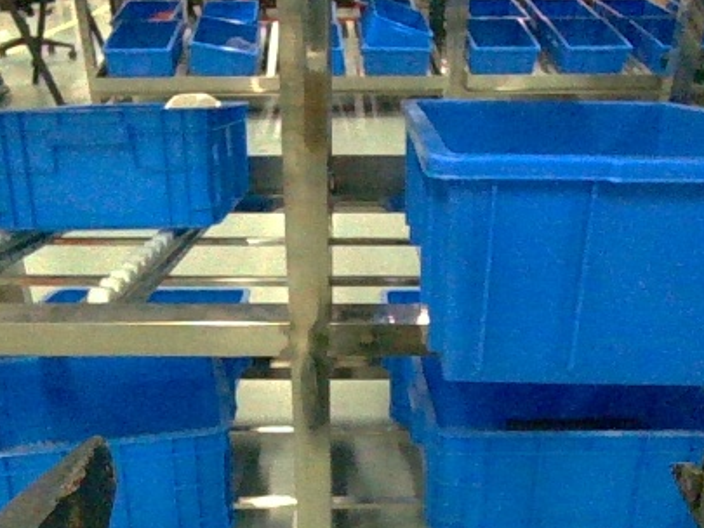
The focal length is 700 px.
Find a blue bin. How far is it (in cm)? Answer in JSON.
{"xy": [120, 165], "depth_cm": 93.0}
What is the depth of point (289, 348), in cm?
67.7
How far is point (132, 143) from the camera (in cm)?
92.0
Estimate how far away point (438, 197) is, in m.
0.499
